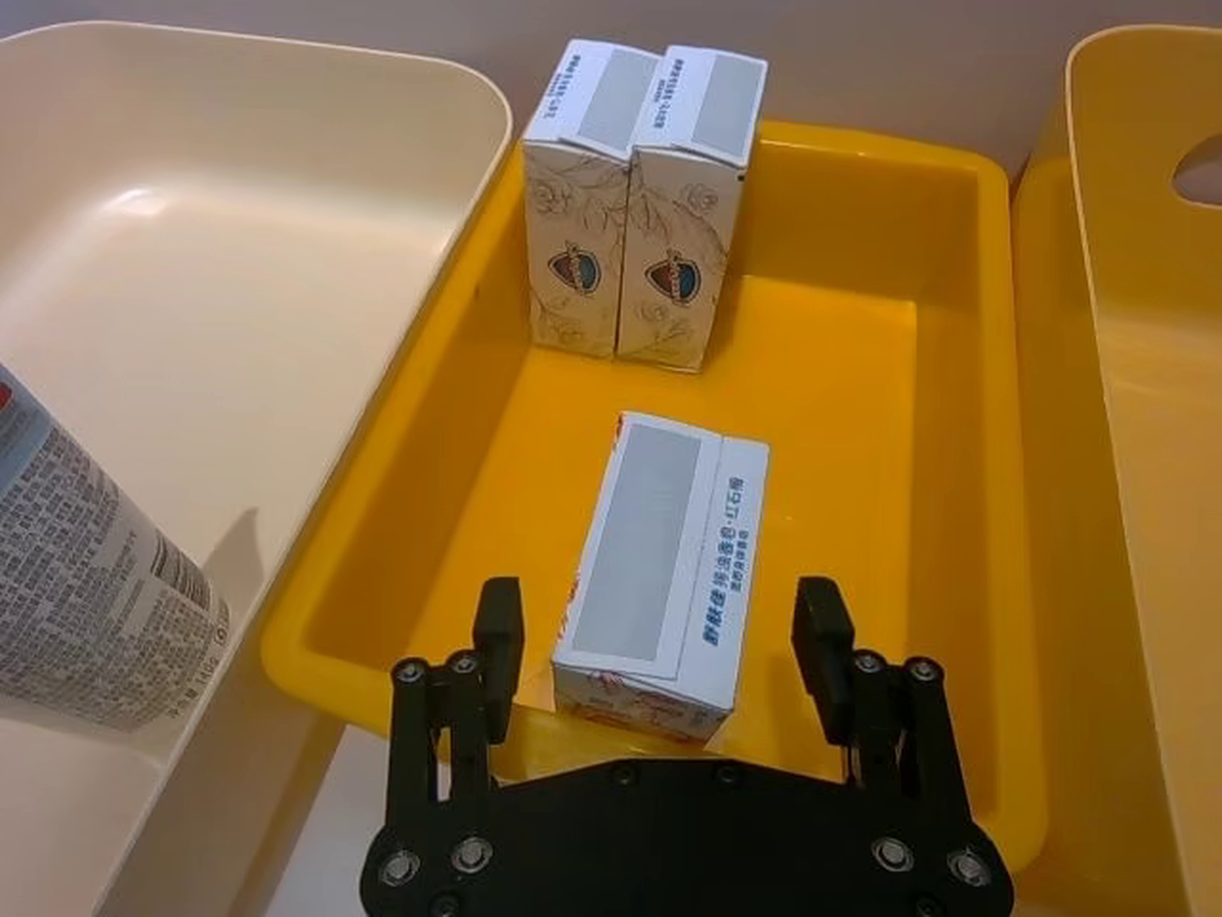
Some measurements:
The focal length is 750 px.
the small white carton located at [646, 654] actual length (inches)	2.6
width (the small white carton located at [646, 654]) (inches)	1.3
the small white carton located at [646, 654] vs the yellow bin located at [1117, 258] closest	small white carton
